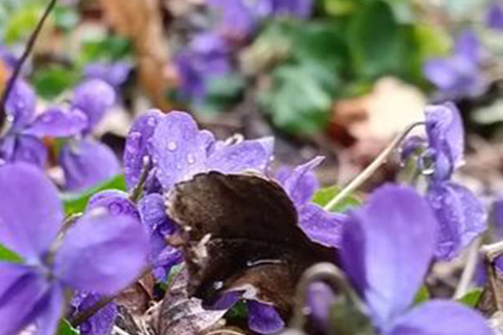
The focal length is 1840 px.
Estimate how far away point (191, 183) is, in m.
0.235
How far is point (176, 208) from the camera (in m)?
0.234
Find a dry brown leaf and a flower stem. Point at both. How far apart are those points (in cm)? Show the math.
Dry brown leaf: pixel (183, 319), depth ≈ 24.4 cm
Flower stem: pixel (370, 168), depth ≈ 26.5 cm
Offset in the image plane ≈ 3.4 cm
Depth offset = 26.5 - 24.4 = 2.1 cm
Straight-line distance = sqrt(offset in the image plane^2 + depth offset^2) = sqrt(3.4^2 + 2.1^2) = 4.0 cm
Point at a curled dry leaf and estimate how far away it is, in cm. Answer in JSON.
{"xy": [243, 239], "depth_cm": 24.2}
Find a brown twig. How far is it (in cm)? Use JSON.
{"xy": [48, 13], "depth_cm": 28.4}
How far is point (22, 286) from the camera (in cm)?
19.4
